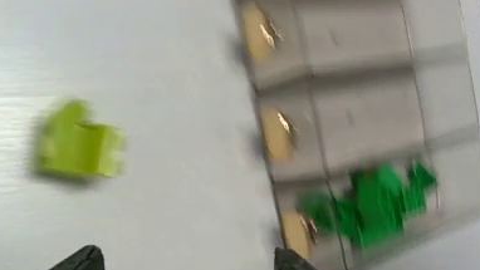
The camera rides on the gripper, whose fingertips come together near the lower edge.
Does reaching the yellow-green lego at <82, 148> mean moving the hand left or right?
left
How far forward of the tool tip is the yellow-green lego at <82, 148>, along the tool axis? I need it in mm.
134
